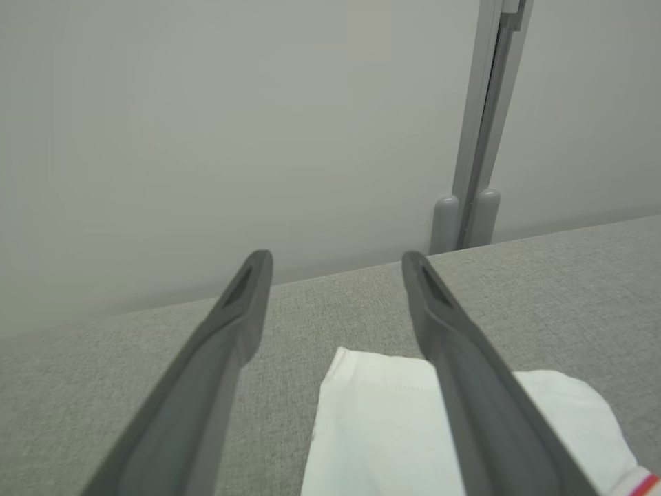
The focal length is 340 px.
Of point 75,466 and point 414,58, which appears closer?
point 75,466

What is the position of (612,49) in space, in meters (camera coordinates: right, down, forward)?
(0.370, -0.260, 0.401)

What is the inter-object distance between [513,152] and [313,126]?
0.30 meters

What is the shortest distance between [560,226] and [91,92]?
73.6 cm

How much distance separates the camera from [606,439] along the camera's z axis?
14.0 centimetres

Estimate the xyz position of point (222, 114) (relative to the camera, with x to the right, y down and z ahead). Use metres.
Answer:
(-0.129, -0.160, 0.405)

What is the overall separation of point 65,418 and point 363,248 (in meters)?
0.44

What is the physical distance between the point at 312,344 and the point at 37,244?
0.50 meters

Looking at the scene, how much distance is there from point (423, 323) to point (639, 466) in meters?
0.14

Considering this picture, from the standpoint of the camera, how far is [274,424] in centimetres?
16.8

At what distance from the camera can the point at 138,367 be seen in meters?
0.21

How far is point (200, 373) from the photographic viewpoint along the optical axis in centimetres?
7.1

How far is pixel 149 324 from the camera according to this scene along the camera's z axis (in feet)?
0.81

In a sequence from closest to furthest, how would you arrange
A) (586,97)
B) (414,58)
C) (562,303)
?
(562,303) → (414,58) → (586,97)

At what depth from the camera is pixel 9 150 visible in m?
0.40

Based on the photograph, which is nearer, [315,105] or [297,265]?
[315,105]

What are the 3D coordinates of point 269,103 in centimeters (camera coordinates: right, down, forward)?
(-7.2, -17.3, 40.2)

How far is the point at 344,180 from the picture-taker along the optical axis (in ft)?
1.58

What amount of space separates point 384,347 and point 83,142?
431 millimetres

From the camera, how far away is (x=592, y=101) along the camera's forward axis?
445 mm

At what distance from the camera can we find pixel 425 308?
81mm

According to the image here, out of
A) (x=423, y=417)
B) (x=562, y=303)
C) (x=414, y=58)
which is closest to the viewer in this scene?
(x=423, y=417)

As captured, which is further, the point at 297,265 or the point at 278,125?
the point at 297,265
